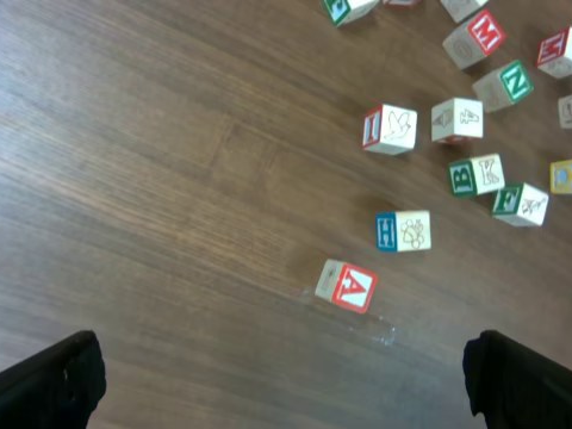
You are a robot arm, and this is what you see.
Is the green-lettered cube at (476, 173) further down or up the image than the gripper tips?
Up.
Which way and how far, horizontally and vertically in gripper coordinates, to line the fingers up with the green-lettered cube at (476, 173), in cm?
Right by 15.0cm and down by 3.4cm.
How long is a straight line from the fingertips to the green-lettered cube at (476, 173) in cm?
27.2cm.
